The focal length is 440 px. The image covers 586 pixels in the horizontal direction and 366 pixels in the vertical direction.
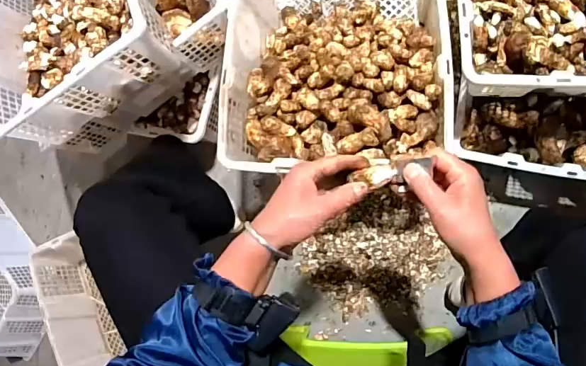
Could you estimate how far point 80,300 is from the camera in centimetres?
102.6

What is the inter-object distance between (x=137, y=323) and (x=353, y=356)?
1.503 feet

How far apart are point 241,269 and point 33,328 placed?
1084mm

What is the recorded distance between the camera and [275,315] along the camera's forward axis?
44.2cm

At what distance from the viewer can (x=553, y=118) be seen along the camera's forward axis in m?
0.708

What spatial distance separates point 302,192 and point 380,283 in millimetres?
530

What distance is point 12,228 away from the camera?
1.190m

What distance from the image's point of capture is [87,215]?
19.70 inches

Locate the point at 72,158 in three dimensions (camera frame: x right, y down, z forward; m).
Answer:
(-0.649, -0.049, 1.169)

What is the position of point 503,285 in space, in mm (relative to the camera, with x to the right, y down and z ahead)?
(204, 110, 385)

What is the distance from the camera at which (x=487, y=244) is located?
38.9 cm

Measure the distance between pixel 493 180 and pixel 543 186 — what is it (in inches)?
4.82

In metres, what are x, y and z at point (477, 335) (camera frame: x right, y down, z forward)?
(0.179, 0.158, 0.384)

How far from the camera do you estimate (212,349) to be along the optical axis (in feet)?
1.379

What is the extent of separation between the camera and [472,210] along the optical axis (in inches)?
15.48

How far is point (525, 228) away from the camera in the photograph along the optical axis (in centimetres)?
75.4
